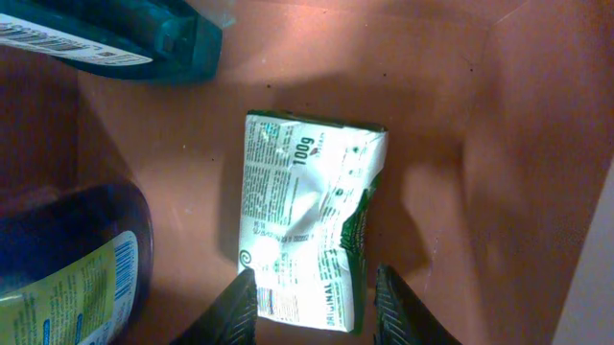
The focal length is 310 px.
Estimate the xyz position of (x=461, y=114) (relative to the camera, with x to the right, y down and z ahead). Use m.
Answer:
(0.069, -0.025, 0.135)

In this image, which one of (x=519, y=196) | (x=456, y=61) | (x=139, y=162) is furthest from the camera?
(x=139, y=162)

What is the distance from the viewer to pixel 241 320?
7.3cm

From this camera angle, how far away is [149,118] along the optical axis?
155 mm

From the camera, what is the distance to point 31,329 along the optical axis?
9.9cm

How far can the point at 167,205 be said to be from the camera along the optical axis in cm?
16.1

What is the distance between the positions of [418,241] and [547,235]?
0.075 meters

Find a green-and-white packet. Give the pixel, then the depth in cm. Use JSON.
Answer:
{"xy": [307, 230], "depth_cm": 11.9}

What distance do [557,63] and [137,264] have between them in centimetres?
17.7

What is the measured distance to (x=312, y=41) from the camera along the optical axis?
0.140m

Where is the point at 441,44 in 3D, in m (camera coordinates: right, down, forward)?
(0.059, -0.055, 0.133)

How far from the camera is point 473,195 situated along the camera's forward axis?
12.7 cm

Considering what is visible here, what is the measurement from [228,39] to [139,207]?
0.312ft

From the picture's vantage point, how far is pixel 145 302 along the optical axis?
168mm

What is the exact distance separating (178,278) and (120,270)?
3.5cm

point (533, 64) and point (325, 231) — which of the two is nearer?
point (533, 64)

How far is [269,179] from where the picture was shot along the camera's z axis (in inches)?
4.67

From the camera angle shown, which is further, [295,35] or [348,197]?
[295,35]
